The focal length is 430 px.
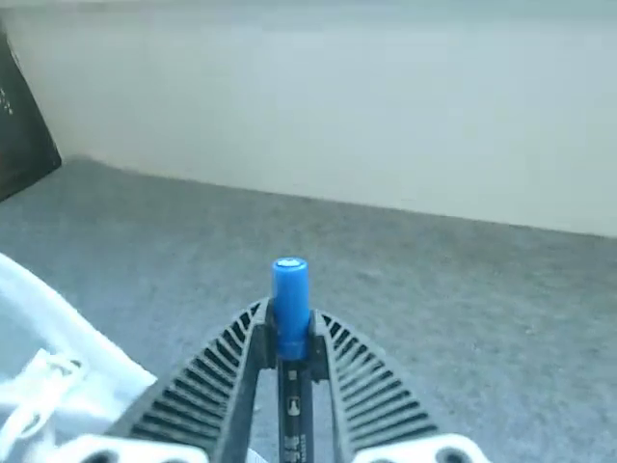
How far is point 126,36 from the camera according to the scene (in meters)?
0.562

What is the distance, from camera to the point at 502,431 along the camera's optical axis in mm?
294

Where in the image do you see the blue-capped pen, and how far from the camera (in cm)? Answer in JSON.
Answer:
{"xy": [291, 289], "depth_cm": 12.4}

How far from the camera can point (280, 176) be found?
0.585 m

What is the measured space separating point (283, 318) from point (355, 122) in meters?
0.406

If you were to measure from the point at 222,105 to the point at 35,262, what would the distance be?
0.964 feet

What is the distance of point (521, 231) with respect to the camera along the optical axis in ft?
1.561

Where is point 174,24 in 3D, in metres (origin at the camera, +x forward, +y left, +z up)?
(0.523, 0.175, 0.249)

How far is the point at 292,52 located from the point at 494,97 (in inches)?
8.61

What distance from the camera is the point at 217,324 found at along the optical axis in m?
0.402

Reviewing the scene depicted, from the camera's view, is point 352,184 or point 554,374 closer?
point 554,374

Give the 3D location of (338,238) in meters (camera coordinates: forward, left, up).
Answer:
(0.497, -0.022, -0.008)

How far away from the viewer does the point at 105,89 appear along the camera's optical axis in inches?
24.75

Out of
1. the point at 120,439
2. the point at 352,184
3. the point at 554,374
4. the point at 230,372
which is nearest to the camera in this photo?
the point at 120,439

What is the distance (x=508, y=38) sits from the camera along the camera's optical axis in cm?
39.3

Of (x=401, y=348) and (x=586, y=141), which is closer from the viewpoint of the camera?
(x=401, y=348)

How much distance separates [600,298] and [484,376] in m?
0.143

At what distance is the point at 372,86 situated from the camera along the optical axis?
1.532 ft

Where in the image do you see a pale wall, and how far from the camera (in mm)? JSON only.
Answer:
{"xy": [386, 115], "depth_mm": 479}
